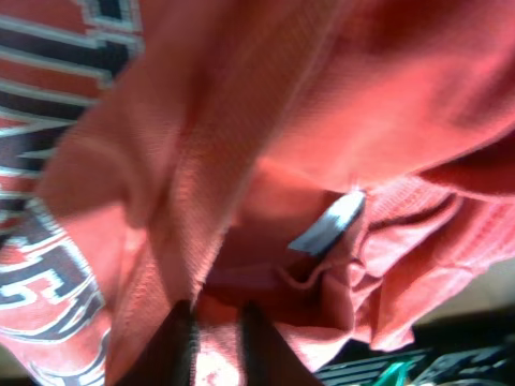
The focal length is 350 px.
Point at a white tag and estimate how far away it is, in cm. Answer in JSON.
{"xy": [313, 241], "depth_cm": 12.4}
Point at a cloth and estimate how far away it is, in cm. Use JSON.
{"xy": [296, 121], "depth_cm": 8.0}
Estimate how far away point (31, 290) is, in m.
0.09
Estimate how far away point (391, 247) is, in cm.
12.2
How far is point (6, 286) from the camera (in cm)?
8.7
